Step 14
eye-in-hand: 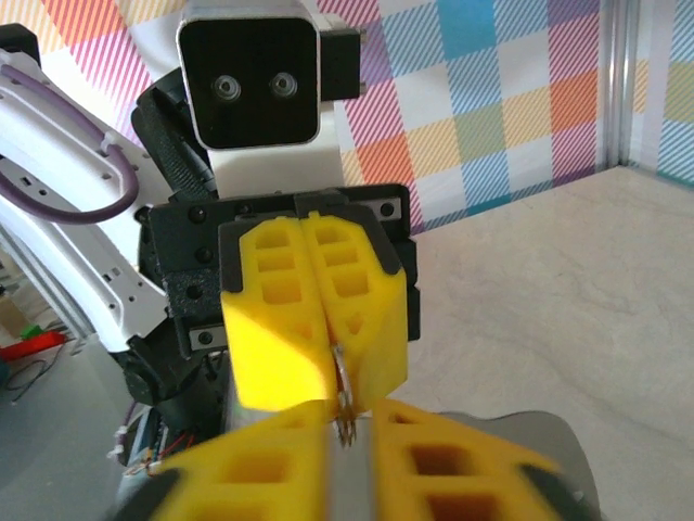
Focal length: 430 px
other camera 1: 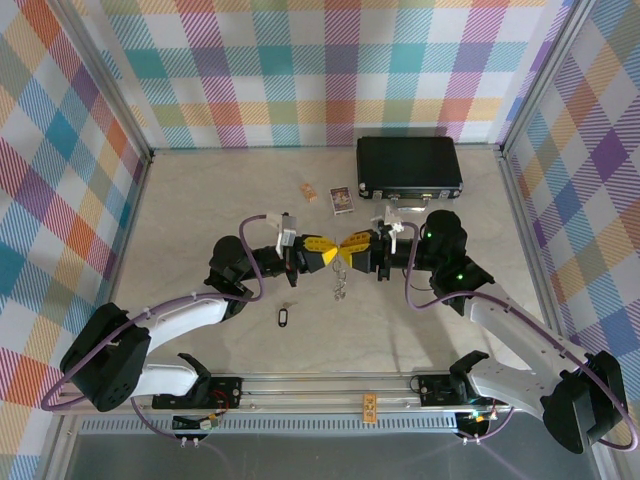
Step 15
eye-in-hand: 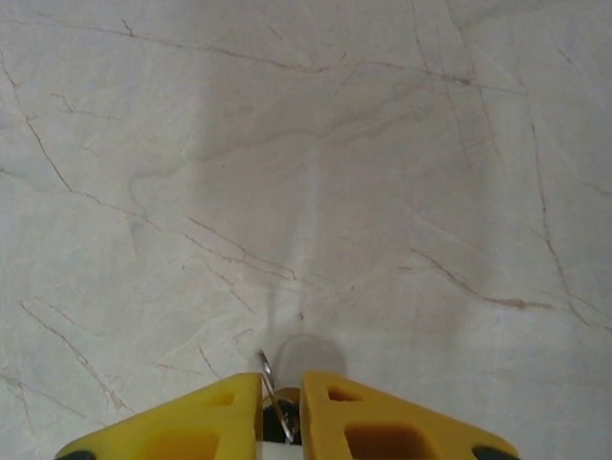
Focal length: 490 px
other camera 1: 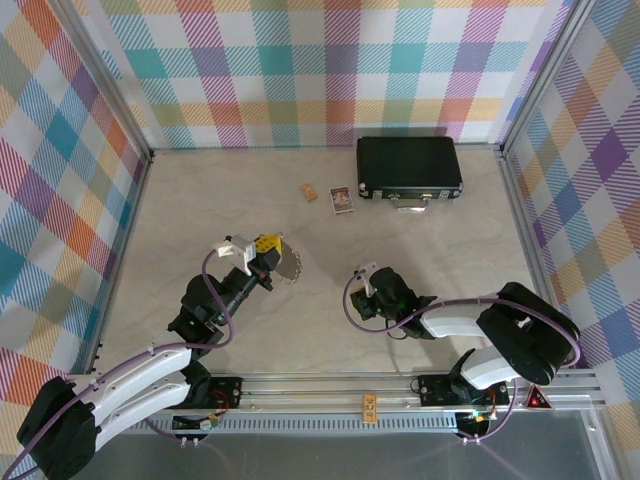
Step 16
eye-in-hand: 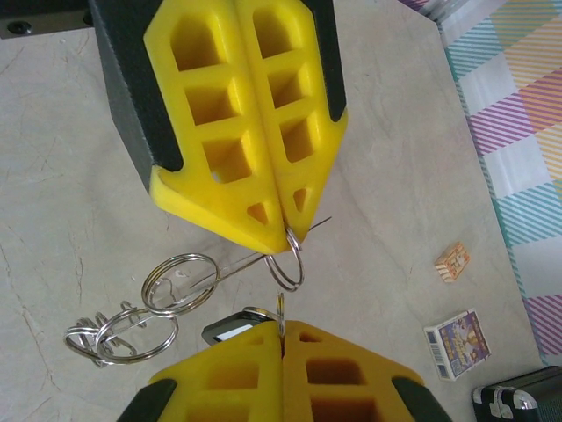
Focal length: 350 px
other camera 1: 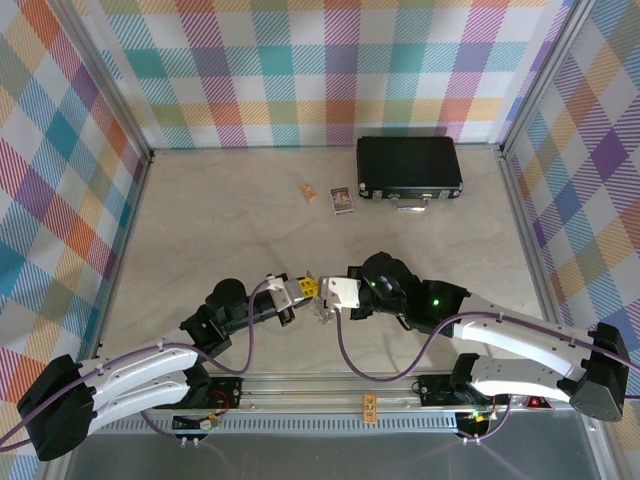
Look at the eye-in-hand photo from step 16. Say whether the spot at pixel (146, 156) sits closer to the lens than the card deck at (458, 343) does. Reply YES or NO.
YES
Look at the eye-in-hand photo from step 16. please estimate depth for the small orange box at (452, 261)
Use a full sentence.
The distance between the lens and the small orange box at (452, 261) is 44.9 centimeters.
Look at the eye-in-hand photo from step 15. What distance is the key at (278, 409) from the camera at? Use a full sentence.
The camera depth at the key at (278, 409) is 10.3 centimeters.
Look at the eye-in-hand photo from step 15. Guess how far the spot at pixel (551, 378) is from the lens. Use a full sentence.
The picture puts the spot at pixel (551, 378) at a depth of 9.8 centimeters.
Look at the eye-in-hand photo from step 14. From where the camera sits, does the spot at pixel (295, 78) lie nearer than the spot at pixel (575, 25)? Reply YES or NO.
YES
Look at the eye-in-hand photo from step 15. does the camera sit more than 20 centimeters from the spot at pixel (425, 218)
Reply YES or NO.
NO
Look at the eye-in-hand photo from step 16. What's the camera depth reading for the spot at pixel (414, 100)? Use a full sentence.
The estimated depth of the spot at pixel (414, 100) from the camera is 56.3 centimeters.
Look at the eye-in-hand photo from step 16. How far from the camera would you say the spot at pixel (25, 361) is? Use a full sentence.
The distance between the lens and the spot at pixel (25, 361) is 20.9 centimeters.
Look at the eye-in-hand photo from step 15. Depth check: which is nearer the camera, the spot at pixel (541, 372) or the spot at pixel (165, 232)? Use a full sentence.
Of the two, the spot at pixel (541, 372) and the spot at pixel (165, 232), the one nearest the camera is the spot at pixel (541, 372).
